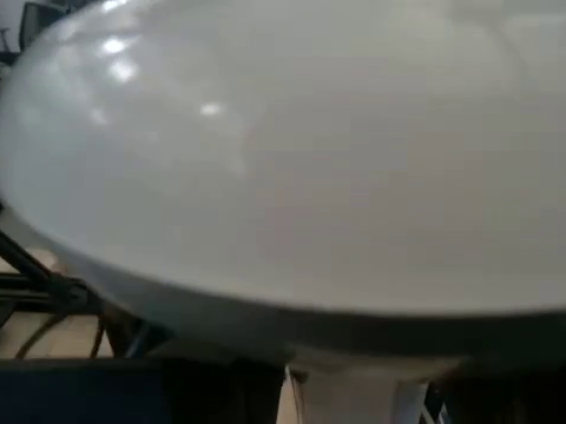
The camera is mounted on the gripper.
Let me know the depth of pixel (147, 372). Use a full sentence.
The distance between the lens and pixel (147, 372) is 1.4 inches.
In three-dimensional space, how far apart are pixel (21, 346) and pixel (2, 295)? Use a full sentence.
A string stretched from pixel (21, 346) to pixel (2, 295) would measure 4.3 inches.
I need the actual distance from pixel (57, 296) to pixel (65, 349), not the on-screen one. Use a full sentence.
The actual distance between pixel (57, 296) and pixel (65, 349) is close to 4.2 inches.
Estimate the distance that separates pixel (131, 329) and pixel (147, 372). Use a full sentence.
distance from pixel (131, 329) to pixel (147, 372) is roughly 11.6 inches
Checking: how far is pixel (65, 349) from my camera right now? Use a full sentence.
The camera sees pixel (65, 349) at a depth of 22.9 inches.
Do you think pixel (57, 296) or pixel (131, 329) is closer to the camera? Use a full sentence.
Looking at pixel (57, 296) and pixel (131, 329), what sits nearer the lens is pixel (131, 329).
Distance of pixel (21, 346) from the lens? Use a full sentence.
Pixel (21, 346) lies at roughly 22.5 inches from the camera.
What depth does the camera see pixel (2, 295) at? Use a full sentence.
In this image, the depth of pixel (2, 295) is roughly 24.8 inches.
